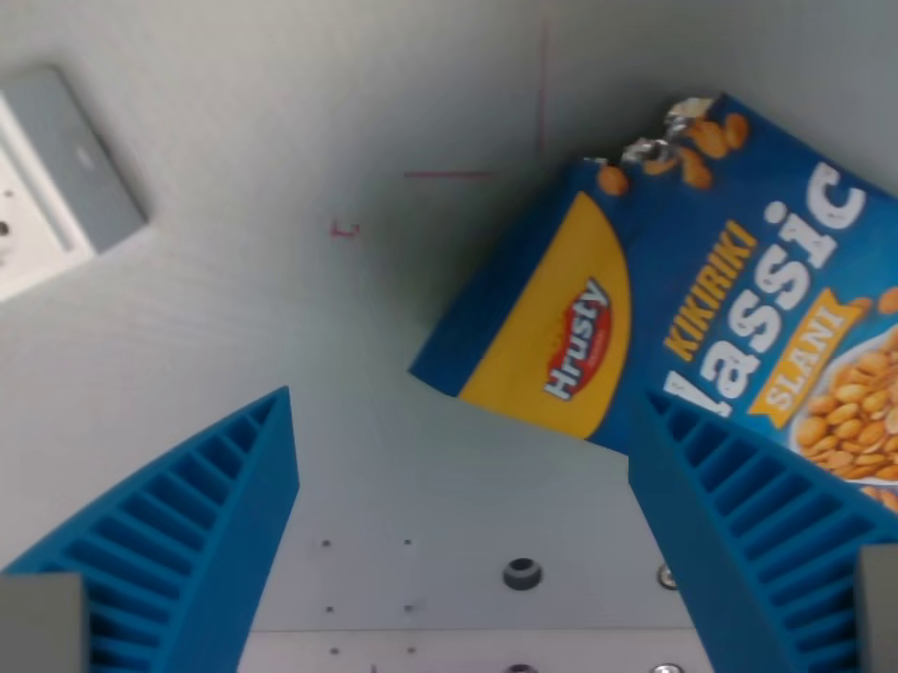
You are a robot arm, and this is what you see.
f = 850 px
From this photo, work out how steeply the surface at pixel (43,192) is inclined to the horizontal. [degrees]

~37°

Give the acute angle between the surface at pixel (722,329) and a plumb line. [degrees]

~89°

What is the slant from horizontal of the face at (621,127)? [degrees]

~0°

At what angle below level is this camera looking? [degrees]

~68°

